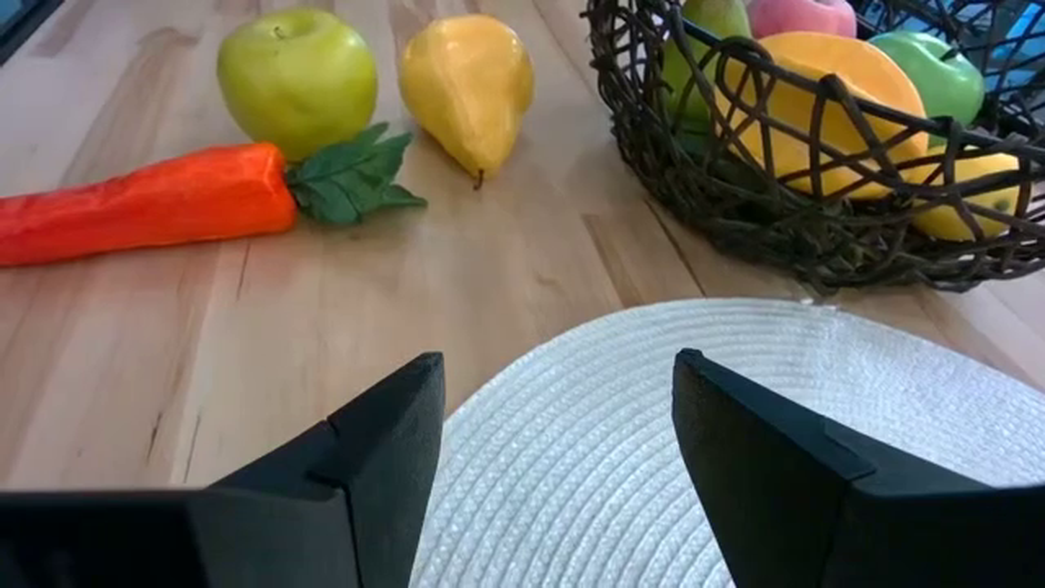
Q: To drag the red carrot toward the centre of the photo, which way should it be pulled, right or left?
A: right
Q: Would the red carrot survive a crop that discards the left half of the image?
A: no
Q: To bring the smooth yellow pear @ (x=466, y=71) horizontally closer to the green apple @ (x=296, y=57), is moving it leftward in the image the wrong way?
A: no
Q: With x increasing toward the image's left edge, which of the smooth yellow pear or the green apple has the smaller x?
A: the smooth yellow pear
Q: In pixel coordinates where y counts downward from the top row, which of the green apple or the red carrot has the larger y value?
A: the red carrot
